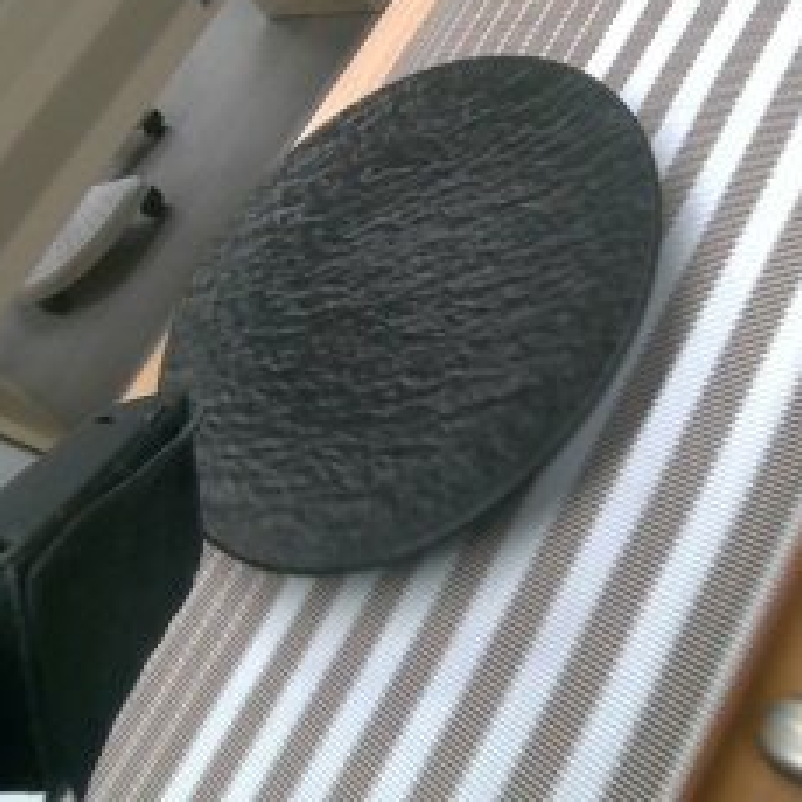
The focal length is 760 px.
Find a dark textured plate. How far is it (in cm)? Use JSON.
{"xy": [411, 306], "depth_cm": 27.6}
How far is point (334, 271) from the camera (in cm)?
30.6
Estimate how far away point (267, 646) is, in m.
0.248
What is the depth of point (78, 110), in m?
1.219
